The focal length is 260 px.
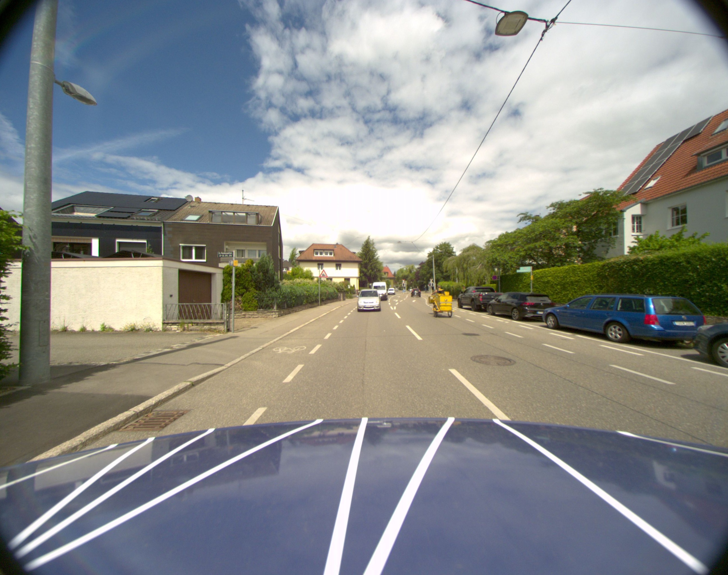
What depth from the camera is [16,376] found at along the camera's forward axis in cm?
371

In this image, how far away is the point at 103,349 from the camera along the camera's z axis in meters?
7.27

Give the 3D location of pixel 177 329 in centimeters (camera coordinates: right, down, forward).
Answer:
(-672, 140, 915)

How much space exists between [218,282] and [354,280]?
37.7 metres

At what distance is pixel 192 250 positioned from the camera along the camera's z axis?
20565mm

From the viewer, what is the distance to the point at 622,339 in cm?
731

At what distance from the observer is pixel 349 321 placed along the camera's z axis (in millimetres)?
13461

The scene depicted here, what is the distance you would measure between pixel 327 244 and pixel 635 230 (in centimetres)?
4412

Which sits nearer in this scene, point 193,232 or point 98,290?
point 98,290

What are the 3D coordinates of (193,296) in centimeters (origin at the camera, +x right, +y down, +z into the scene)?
(-760, 29, 1129)

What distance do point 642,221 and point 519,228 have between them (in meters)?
7.61

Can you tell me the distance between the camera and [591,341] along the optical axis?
331 inches

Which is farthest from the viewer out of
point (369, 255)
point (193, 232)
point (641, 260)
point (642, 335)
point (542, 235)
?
point (369, 255)

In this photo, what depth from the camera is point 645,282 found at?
10356 mm

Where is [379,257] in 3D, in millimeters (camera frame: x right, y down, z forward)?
(4356, -10213, 79875)

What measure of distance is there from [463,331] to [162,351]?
991 cm

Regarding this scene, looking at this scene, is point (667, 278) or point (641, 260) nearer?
point (667, 278)

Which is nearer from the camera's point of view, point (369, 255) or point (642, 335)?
point (642, 335)

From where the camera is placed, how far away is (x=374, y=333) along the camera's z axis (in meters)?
9.69

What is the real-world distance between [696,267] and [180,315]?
19.0 m

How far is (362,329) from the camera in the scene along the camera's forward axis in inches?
429

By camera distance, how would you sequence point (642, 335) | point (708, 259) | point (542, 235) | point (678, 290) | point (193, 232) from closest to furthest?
1. point (642, 335)
2. point (708, 259)
3. point (678, 290)
4. point (542, 235)
5. point (193, 232)

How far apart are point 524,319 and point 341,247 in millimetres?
43615
